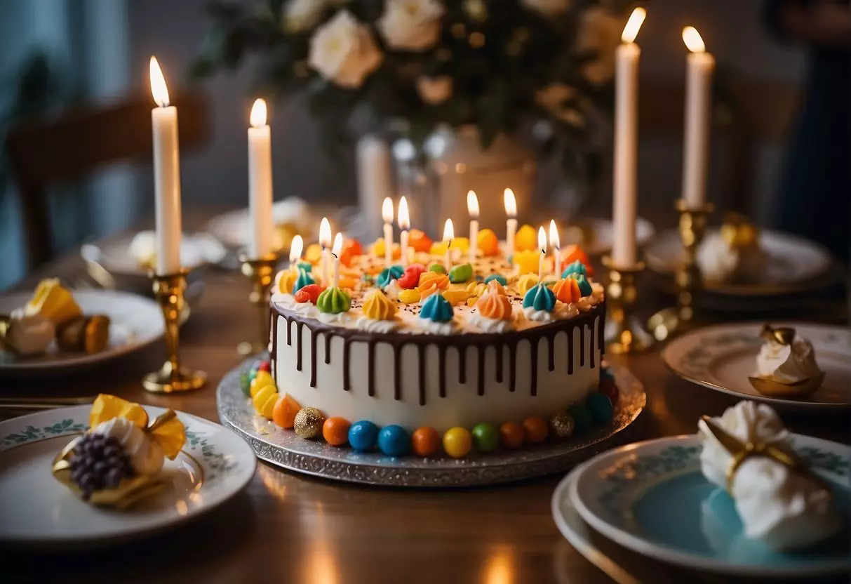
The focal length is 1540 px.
the white porcelain plate at (779,270) end-to-end length: 19 cm
deeper of the birthday cake and the white porcelain plate at (779,270): the white porcelain plate
nearer to lens (the brass candlestick holder at (683,273) / the folded white napkin): the folded white napkin
